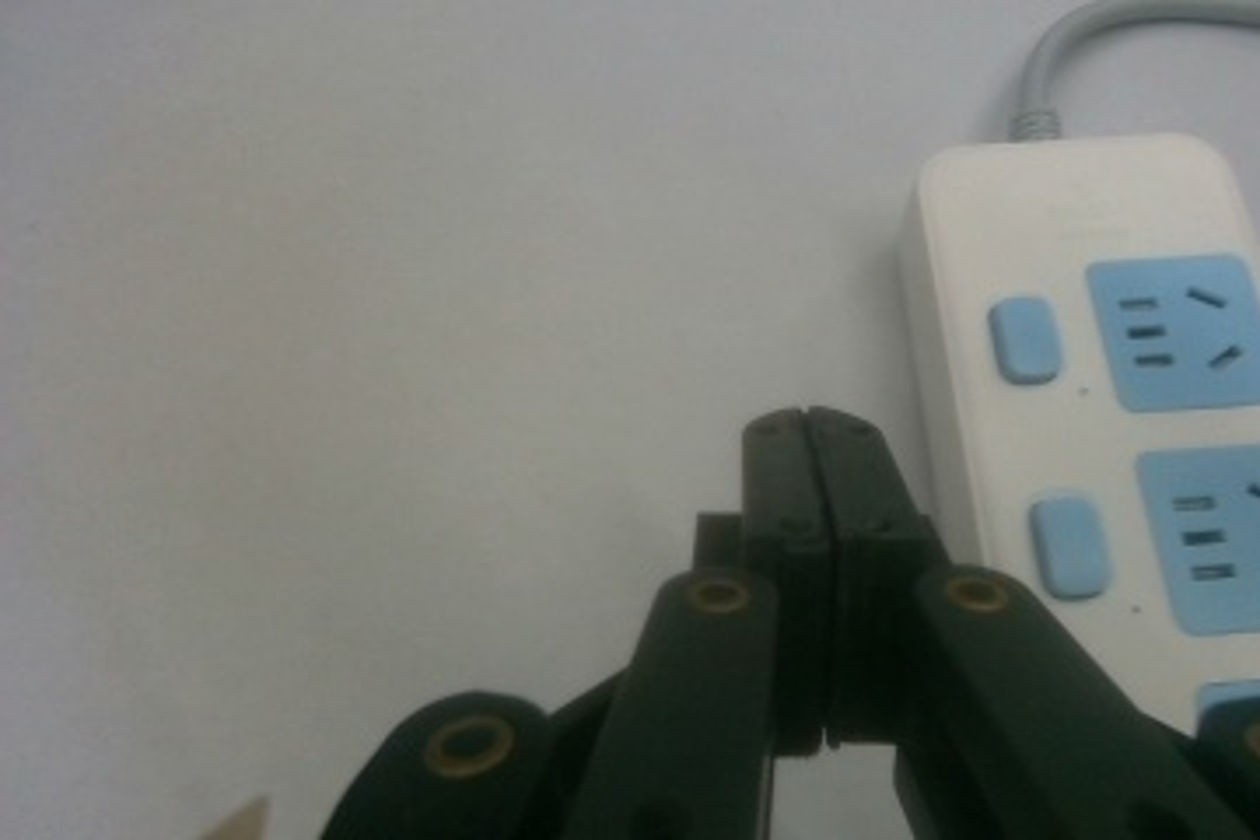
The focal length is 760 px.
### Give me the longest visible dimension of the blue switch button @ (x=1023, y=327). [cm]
Somewhere around 2 centimeters.

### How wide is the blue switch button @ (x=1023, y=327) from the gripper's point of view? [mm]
About 12 millimeters, judging by the image.

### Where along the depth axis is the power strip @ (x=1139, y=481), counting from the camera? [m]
Depth: 0.14 meters.

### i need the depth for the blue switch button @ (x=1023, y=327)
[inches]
Somewhere near 6 inches.

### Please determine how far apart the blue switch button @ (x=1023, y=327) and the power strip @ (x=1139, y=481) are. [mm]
Close to 36 millimeters.

